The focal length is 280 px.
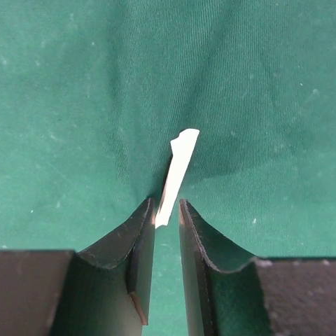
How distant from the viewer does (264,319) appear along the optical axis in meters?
0.031

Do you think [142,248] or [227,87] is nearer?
[142,248]

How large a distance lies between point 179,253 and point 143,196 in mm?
60

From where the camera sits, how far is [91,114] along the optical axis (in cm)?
14.1

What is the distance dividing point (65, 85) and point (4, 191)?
90mm

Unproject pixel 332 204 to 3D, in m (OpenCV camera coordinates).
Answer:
(0.103, 0.023, 0.169)

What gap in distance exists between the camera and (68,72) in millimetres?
129

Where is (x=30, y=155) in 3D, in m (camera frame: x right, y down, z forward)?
(-0.079, -0.007, 0.158)

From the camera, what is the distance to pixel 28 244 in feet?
0.677

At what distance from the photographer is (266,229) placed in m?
0.184

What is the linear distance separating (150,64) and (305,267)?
11.2 centimetres

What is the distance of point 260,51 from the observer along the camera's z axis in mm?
120

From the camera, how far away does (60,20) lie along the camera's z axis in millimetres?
116

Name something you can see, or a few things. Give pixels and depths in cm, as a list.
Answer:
- white strip (176, 175): 16.1 cm

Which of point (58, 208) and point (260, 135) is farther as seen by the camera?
point (58, 208)

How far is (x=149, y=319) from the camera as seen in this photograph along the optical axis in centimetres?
26.5

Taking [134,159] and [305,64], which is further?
[134,159]
